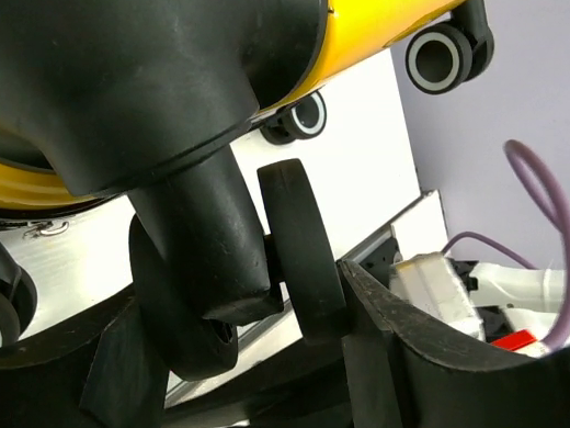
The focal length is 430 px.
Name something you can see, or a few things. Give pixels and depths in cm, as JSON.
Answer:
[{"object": "black caster wheel", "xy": [300, 244], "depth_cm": 10.9}]

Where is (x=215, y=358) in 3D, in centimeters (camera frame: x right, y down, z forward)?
(-1.8, 3.7, 10.9)

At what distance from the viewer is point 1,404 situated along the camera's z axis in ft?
0.168

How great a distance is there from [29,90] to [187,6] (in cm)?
3.3

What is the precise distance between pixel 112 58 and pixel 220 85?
0.79 inches

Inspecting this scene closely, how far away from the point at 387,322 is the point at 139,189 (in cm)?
5.9

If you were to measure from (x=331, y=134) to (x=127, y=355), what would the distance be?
480 mm

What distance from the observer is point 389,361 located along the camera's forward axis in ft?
0.256

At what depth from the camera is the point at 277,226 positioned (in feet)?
0.359

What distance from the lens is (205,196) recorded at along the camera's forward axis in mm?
90

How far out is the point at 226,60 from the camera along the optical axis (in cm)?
8.5

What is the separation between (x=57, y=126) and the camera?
8.0 cm

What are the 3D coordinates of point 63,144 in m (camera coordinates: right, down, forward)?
(-0.043, -0.013, 0.082)

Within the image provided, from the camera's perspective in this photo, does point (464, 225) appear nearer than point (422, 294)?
No

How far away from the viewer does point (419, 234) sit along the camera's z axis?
70.5cm

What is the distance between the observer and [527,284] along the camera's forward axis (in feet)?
1.340

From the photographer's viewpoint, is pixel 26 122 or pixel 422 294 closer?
pixel 26 122
